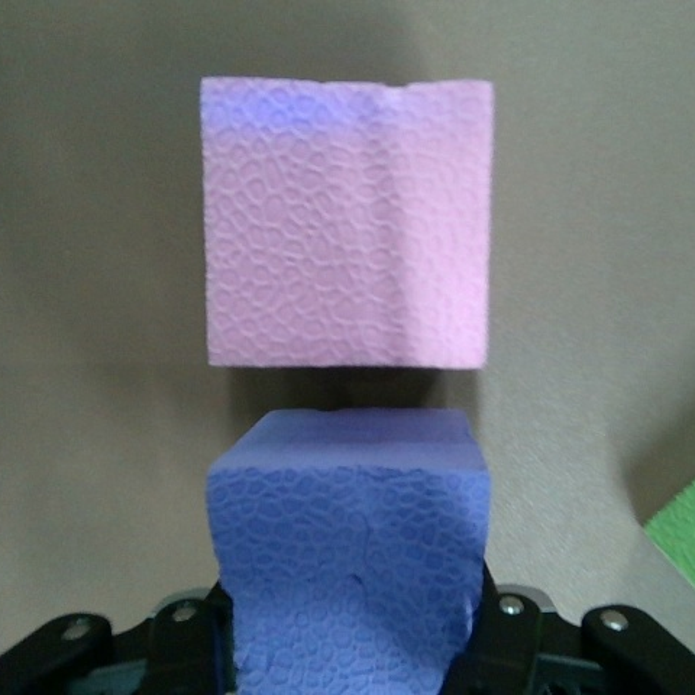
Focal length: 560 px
Input: will need to grip the pink block at (349, 217), how wide is it
I need it in cm.
Output: 6.0cm.
Input: depth of the purple block at (349, 550)
I need it in cm.
Output: 11.2cm.
